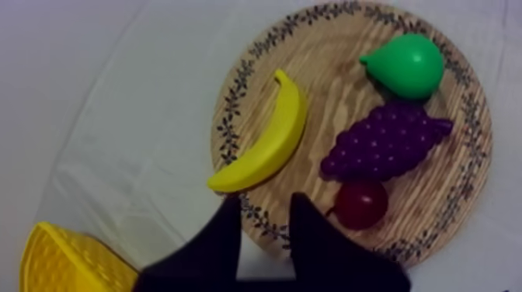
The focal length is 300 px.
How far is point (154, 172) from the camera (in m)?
0.40
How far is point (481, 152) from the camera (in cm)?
25.9
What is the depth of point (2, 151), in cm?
37.6
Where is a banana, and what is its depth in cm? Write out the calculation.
Pixel: (263, 144)
Endpoints: (234, 192), (299, 89)
Size in the image = sqrt((299 - 234)^2 + (192 - 89)^2) = 122 px
True size ≈ 13.4 cm
Depth = focal length * true size / size in the image = 300 * 13.4 / 122 = 33.0 cm
